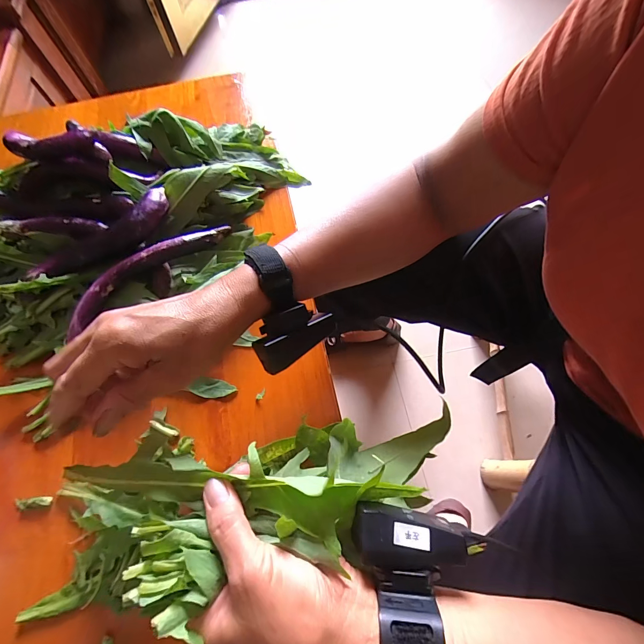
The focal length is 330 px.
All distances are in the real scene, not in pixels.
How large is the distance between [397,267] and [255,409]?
0.206m

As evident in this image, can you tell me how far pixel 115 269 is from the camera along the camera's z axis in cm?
34.3

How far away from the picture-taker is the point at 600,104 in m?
0.175

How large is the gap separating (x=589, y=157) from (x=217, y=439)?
365 mm

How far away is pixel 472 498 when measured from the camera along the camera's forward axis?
27.02 inches

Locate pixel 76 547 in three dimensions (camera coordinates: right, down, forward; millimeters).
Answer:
(-221, 203, 295)

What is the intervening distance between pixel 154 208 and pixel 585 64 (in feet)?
1.202

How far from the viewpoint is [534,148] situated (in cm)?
21.4

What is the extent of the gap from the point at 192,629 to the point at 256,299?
20.4 cm

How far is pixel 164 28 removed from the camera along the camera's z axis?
928mm

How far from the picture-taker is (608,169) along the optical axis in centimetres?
18.6

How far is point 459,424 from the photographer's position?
2.454ft

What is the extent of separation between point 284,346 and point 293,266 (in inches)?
2.63

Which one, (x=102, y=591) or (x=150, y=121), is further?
(x=150, y=121)

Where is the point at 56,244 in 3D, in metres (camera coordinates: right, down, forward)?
(-0.289, -0.084, 0.357)

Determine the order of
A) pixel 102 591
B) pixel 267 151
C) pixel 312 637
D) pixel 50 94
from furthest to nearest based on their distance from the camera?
1. pixel 50 94
2. pixel 267 151
3. pixel 102 591
4. pixel 312 637

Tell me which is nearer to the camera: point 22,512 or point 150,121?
point 22,512

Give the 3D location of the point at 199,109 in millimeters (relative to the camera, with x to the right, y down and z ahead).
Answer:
(-186, -323, 497)

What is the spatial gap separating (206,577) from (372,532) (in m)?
0.102

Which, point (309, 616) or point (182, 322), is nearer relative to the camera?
point (309, 616)

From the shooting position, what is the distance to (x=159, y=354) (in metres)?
0.219

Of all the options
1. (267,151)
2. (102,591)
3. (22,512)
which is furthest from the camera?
(267,151)

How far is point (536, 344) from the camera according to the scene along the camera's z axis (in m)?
0.390
